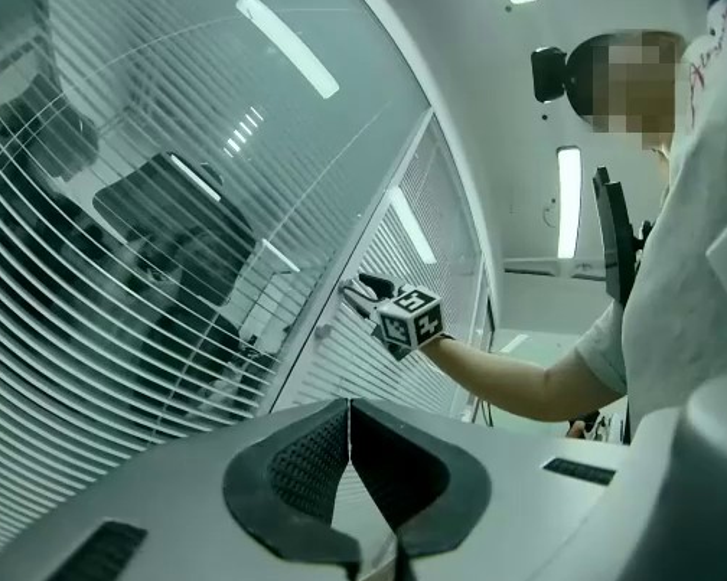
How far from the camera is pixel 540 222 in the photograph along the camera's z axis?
229.8cm

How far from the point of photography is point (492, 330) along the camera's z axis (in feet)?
8.090

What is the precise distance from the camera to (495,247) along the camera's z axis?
2264 millimetres

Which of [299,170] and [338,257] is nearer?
[299,170]

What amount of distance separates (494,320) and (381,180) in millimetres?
2295

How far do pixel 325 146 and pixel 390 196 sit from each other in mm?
235

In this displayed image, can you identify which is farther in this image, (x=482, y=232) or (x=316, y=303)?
(x=482, y=232)

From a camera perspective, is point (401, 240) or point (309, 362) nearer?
point (309, 362)

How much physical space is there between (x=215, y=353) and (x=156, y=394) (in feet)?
0.372

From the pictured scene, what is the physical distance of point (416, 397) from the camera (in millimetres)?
794

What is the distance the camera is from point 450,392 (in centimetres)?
112.9

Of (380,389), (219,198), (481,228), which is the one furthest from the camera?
(481,228)

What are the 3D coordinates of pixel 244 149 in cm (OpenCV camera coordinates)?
(-20.7, -25.5, 31.7)

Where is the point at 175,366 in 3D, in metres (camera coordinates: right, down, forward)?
(-0.282, 0.115, 0.250)

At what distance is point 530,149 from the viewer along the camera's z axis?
1722 mm

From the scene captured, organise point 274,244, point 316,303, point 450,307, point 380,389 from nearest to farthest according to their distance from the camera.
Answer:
point 274,244
point 316,303
point 380,389
point 450,307

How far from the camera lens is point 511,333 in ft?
7.929

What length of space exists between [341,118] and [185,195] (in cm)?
44.3

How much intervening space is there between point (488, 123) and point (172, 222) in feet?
8.670

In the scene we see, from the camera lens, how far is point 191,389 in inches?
10.41

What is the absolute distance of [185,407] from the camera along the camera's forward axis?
253mm

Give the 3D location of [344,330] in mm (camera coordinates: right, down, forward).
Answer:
(-44, 94, 495)

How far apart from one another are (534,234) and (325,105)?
3.112 metres
